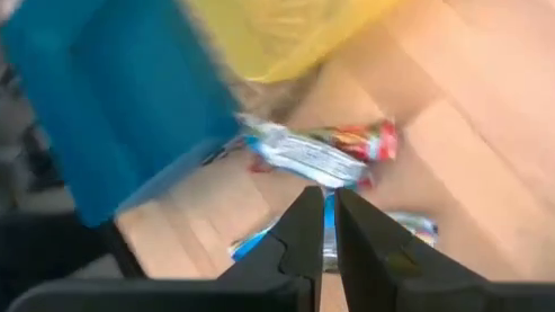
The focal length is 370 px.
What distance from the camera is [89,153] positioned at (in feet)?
1.312

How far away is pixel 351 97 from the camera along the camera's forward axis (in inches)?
12.08

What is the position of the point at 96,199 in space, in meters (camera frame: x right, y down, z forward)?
(-0.180, 0.043, 0.375)

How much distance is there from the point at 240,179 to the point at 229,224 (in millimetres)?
49

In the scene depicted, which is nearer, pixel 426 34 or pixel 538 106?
pixel 538 106

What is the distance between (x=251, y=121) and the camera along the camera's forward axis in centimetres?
30.4

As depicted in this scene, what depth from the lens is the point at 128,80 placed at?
41.5cm

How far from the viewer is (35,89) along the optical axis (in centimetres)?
39.6

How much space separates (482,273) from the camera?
27.2cm

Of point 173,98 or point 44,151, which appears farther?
point 44,151

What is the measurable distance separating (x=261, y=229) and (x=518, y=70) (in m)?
0.254

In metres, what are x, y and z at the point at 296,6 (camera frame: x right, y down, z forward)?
(0.017, -0.134, 0.321)

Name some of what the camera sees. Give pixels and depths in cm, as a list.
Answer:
- red-and-silver bar (370, 142): 27.8 cm

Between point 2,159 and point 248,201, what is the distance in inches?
74.31

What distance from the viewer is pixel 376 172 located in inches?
11.91

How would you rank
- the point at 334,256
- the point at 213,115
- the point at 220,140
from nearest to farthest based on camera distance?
1. the point at 334,256
2. the point at 220,140
3. the point at 213,115

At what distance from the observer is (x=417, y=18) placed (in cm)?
27.7

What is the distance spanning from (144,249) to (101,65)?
0.219m
